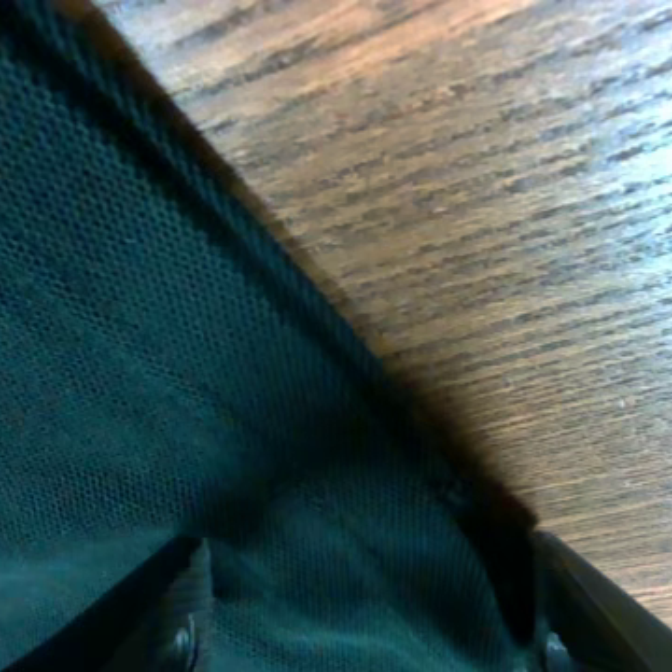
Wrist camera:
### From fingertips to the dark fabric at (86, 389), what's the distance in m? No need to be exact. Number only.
0.05

